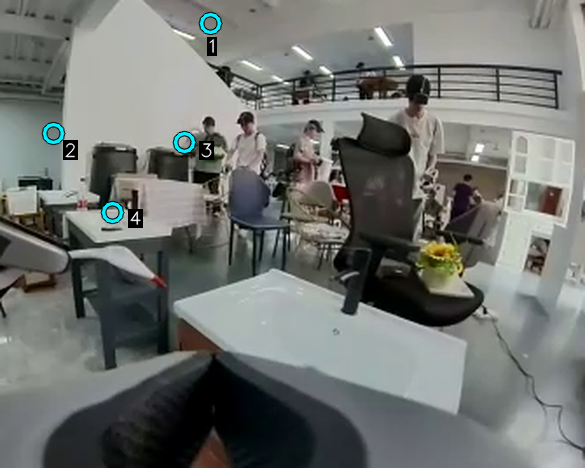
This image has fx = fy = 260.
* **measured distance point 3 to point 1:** 4.85 m
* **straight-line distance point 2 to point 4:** 4.78 m
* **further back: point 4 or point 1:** point 1
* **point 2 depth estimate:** 3.79 m
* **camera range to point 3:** 4.06 m
